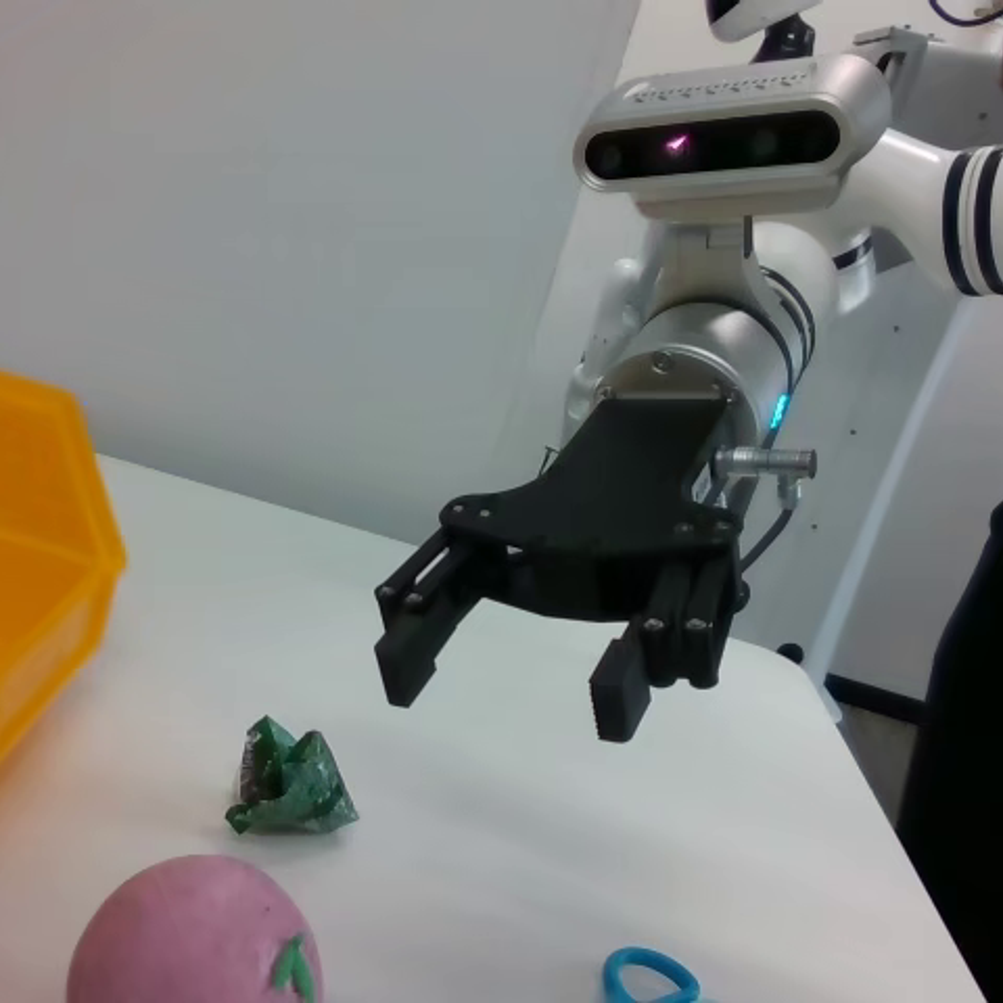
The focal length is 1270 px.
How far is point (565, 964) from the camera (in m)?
0.434
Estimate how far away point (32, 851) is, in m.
0.417
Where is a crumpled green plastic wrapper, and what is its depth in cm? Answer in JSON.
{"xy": [295, 784], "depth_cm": 44.7}
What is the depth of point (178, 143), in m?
0.788
